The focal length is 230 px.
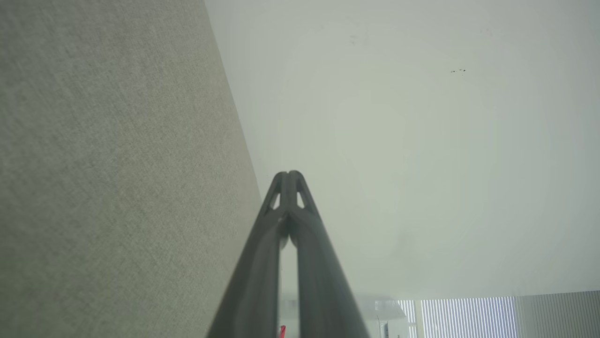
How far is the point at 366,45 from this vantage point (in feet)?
1.80

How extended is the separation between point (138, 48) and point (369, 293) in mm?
1364

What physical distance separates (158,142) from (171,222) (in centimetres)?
7.4

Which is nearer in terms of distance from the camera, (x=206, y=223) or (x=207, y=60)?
(x=206, y=223)

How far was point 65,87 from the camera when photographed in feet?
0.43

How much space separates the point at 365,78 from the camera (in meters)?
0.59

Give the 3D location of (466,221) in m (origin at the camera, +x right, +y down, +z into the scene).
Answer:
(0.633, 0.229, 0.847)

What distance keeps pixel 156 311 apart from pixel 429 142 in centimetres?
73.4

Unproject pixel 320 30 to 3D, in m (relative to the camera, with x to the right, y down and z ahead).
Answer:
(0.052, -0.303, 0.534)

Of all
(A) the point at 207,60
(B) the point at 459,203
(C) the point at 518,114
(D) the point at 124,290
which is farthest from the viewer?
(B) the point at 459,203

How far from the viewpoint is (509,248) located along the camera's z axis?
0.89 meters

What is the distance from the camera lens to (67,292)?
0.12m

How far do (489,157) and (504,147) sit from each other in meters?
0.05

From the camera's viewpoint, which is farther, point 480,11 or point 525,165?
point 525,165

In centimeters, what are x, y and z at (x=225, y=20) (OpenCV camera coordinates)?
(-16.7, -32.4, 52.6)

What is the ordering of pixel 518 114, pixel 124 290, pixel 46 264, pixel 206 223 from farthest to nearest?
pixel 518 114, pixel 206 223, pixel 124 290, pixel 46 264

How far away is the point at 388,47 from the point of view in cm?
54.9

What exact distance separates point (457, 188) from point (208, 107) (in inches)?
31.87

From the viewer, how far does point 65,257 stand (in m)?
0.12

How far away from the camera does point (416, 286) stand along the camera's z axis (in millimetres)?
1022

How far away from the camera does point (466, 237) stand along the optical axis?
0.88 m

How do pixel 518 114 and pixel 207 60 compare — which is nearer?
pixel 207 60

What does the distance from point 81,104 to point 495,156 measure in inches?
36.36
